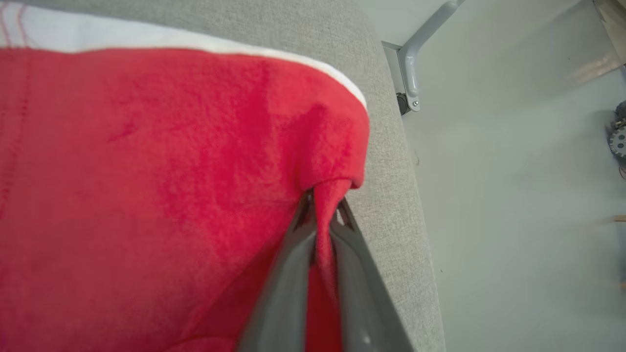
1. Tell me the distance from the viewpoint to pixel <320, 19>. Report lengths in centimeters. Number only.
21.9
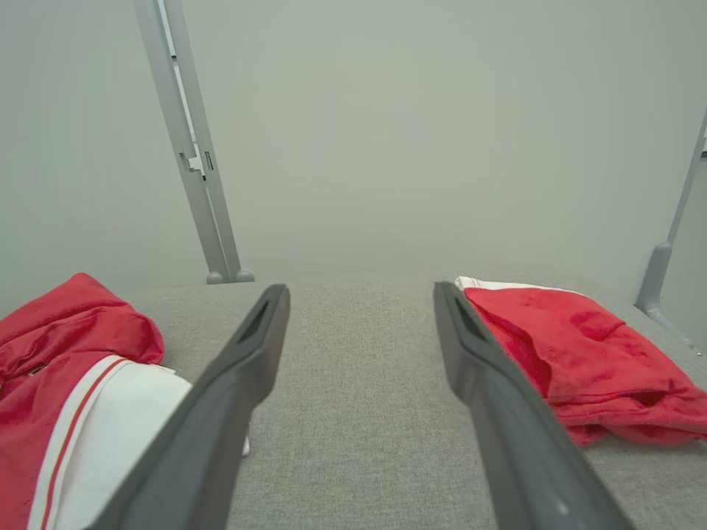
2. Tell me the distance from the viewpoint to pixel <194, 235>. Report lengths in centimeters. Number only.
78.1
